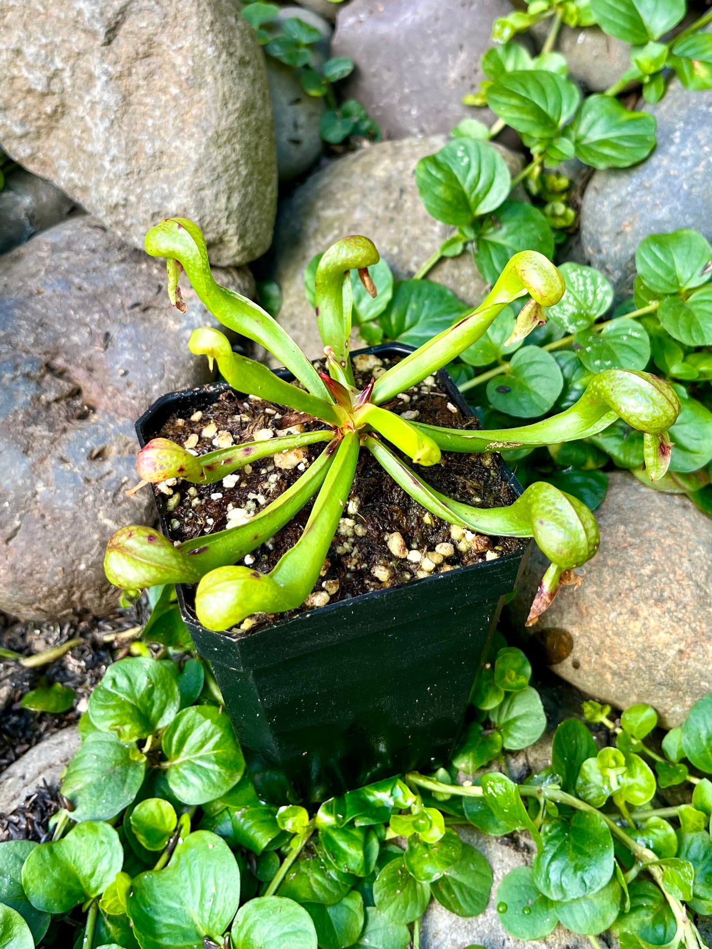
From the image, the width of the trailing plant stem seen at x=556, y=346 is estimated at 2 mm.
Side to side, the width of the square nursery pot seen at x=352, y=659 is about 90 mm.
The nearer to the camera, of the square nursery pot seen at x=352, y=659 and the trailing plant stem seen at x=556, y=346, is the square nursery pot.
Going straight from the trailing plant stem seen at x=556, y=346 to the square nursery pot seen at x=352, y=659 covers 118 mm.
